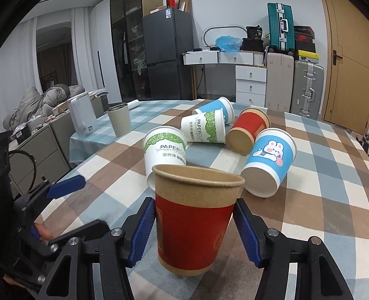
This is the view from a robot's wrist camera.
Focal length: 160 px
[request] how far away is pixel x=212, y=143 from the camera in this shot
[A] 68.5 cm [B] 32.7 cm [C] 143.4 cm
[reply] B
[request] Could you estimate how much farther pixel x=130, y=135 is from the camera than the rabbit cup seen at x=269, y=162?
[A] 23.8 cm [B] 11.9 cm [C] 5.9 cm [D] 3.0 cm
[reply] A
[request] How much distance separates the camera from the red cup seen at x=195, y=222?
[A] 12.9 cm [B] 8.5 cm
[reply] B
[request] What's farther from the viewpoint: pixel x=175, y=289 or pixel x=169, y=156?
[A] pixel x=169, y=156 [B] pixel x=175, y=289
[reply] A
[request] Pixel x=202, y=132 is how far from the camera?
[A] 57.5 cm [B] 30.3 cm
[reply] B
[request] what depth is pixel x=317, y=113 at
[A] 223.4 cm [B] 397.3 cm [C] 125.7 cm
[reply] C
